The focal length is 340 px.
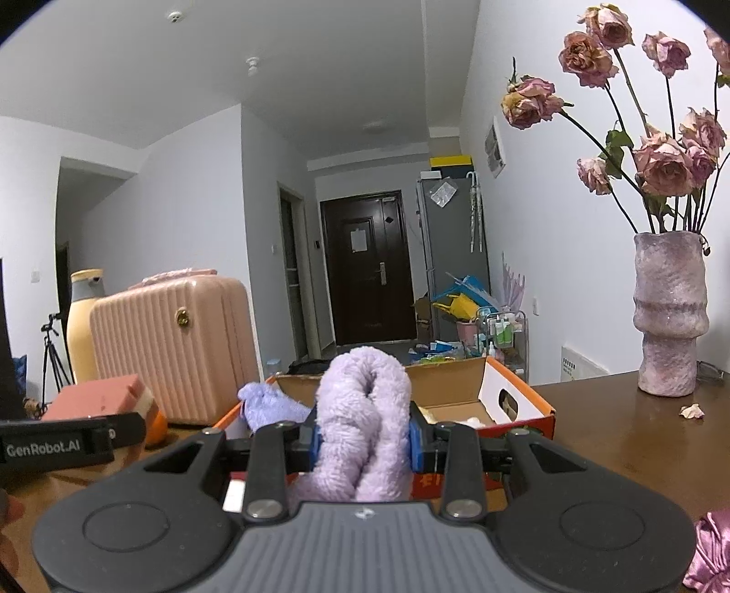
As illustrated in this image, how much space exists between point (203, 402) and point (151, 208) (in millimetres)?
3259

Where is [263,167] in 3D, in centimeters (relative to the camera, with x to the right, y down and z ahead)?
(-103.1, -161.8, 301.4)

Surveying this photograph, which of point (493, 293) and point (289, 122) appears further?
point (289, 122)

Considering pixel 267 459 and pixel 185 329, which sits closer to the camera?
pixel 267 459

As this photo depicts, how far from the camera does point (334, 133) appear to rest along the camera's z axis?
360.7 cm

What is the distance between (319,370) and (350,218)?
3.860m

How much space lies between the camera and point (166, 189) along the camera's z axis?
270.9 centimetres

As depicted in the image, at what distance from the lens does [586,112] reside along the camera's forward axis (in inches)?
29.40

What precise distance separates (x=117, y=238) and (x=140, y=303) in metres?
3.499

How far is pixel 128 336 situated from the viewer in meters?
0.472

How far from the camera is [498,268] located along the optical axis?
2497 millimetres

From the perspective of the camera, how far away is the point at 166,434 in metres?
0.444

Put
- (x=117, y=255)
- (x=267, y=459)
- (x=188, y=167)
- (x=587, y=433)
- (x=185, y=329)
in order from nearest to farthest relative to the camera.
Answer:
1. (x=267, y=459)
2. (x=587, y=433)
3. (x=185, y=329)
4. (x=188, y=167)
5. (x=117, y=255)

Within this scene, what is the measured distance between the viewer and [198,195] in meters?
2.669

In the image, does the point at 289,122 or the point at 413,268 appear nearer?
the point at 289,122

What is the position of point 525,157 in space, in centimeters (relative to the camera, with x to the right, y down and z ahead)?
(82.1, -88.6, 145.4)

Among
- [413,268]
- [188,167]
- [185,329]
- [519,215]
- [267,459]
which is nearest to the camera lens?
[267,459]

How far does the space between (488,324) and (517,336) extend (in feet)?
0.713

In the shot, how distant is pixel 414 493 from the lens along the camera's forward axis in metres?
0.279

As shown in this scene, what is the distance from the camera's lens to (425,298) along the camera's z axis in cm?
445.1

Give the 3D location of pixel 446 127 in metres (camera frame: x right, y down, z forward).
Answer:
(0.910, -2.282, 3.274)

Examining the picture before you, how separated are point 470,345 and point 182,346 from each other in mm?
2316

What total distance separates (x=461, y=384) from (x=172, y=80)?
2946 millimetres
